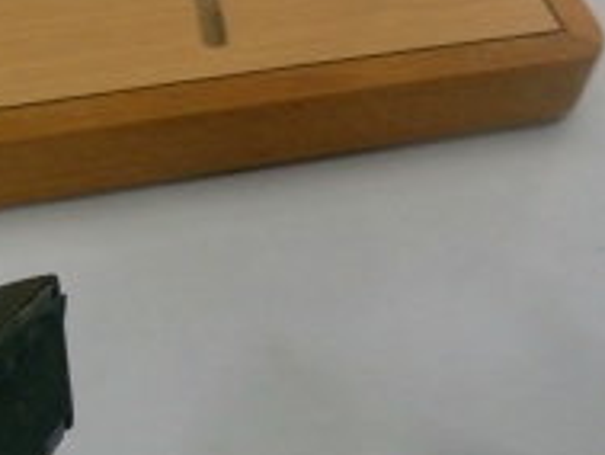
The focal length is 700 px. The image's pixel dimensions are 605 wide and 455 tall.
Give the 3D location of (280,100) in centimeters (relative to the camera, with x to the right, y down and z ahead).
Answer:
(-0.5, -2.6, 14.8)

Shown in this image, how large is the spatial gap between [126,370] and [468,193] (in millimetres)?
85

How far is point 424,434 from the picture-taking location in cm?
12.8

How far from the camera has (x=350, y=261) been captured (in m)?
0.150

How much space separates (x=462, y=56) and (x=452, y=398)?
0.075 metres

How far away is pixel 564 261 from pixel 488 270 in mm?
17

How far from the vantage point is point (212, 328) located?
0.459 ft

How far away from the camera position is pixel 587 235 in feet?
0.507

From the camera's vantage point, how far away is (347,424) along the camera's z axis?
0.129 metres

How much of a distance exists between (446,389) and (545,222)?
48 millimetres

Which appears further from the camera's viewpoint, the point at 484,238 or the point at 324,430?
the point at 484,238

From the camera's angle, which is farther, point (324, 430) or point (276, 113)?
point (276, 113)

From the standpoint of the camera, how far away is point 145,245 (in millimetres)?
152

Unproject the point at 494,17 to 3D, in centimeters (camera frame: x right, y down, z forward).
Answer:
(4.4, -4.8, 16.5)

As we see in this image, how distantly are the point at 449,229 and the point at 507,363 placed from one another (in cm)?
3.3

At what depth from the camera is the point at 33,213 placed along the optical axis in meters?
0.156

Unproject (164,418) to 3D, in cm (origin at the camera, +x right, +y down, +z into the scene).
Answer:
(-2.6, 3.6, 12.9)

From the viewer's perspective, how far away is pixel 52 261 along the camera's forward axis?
5.88 inches

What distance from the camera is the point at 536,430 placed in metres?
0.128

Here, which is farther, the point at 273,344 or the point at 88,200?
the point at 88,200

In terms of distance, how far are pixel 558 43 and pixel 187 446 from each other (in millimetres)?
118
